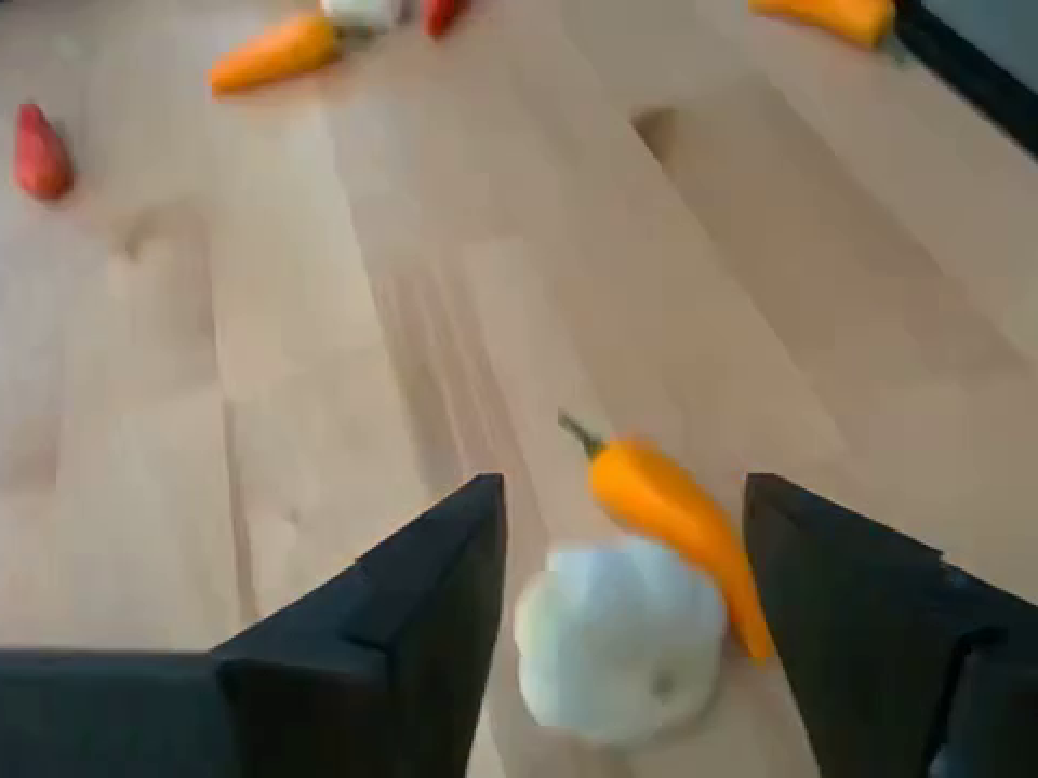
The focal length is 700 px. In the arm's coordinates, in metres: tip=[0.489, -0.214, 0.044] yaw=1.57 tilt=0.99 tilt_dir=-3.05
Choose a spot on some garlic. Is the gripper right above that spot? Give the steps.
Garlic: pixel (617, 612)
Where the gripper would land: (633, 551)
Error right in the image ≈ -0.003 m
Error up in the image ≈ -0.010 m
Image right, in the arm's axes = (cos(yaw), sin(yaw)) = (cos(1.57), sin(1.57)) = (0.001, 1.000)
Image up, in the arm's axes = (-sin(yaw), cos(yaw)) = (-1.000, 0.001)
Move = error right * image right + error up * image up = -0.003 * (0.001, 1.000) + (-0.010) * (-1.000, 0.001) = (0.010, -0.003) m
Target = tip + move = (0.489, -0.214) + (0.010, -0.003) = (0.499, -0.217) m
Length of the move = sqrt(0.010^2 + (-0.003)^2) = 0.010 m
Lined up (within 0.02 m)? 0.010 < 0.02, so yes
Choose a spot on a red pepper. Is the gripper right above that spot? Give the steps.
Red pepper: pixel (42, 152)
Where the gripper would land: (633, 551)
Error right in the image ≈ -0.203 m
Error up in the image ≈ 0.171 m
Image right, in the arm's axes = (cos(yaw), sin(yaw)) = (cos(1.57), sin(1.57)) = (0.001, 1.000)
Image up, in the arm's axes = (-sin(yaw), cos(yaw)) = (-1.000, 0.001)
Move = error right * image right + error up * image up = -0.203 * (0.001, 1.000) + 0.171 * (-1.000, 0.001) = (-0.171, -0.203) m
Target = tip + move = (0.489, -0.214) + (-0.171, -0.203) = (0.318, -0.417) m
Length of the move = sqrt((-0.171)^2 + (-0.203)^2) = 0.265 m
Lined up (within 0.02 m)? 0.265 >= 0.02, so no
